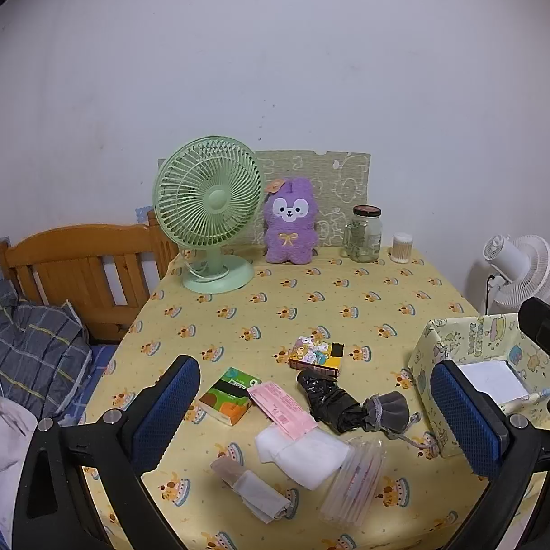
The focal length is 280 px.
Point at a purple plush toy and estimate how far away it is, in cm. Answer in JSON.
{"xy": [291, 207], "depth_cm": 68.1}
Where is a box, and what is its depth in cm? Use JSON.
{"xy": [226, 400], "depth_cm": 30.7}
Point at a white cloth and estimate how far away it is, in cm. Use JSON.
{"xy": [309, 459], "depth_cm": 24.5}
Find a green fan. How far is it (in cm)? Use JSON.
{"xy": [209, 187], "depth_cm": 44.3}
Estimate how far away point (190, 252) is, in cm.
75.6
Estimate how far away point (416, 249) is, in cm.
83.8
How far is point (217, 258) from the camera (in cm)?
61.5
